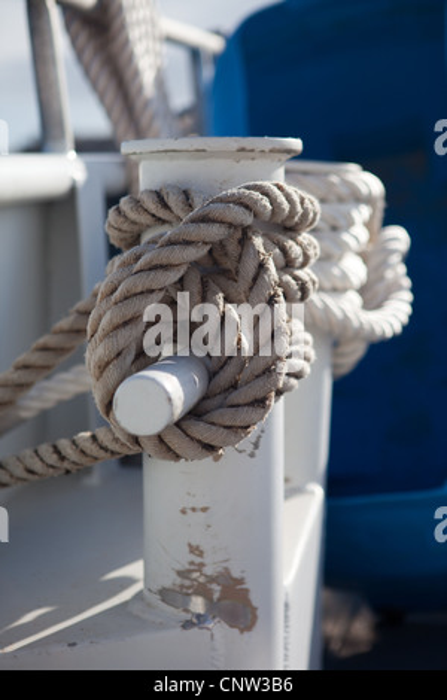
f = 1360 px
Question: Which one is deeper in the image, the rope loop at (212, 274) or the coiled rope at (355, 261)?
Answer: The coiled rope is the more distant one.

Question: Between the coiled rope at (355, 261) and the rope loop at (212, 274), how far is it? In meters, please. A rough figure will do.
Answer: I'd say 0.5 m.

